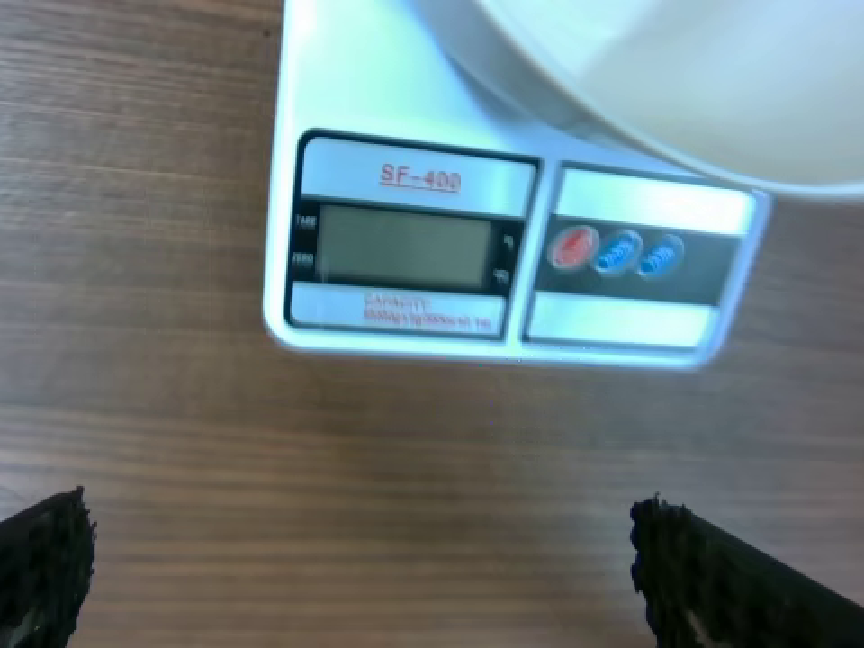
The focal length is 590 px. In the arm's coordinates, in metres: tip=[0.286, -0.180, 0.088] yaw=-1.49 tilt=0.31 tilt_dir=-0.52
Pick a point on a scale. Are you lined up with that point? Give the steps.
Scale: at (411, 243)
Where the gripper would land: (320, 368)
Gap right in the picture ≈ 0.023 m
Gap up in the picture ≈ 0.042 m
Picture right, in the arm's axes = (cos(yaw), sin(yaw)) = (cos(-1.49), sin(-1.49)) = (0.081, -0.997)
Picture up, in the arm's axes = (-sin(yaw), cos(yaw)) = (0.997, 0.081)
Move = gap right * picture right + gap up * picture up = 0.023 * (0.081, -0.997) + 0.042 * (0.997, 0.081) = (0.044, -0.020) m
Goal = tip + move = (0.286, -0.180) + (0.044, -0.020) = (0.330, -0.200) m
Distance to move = sqrt(0.044^2 + (-0.020)^2) = 0.048 m
Lined up (within 0.02 m)? 0.048 >= 0.02, so no
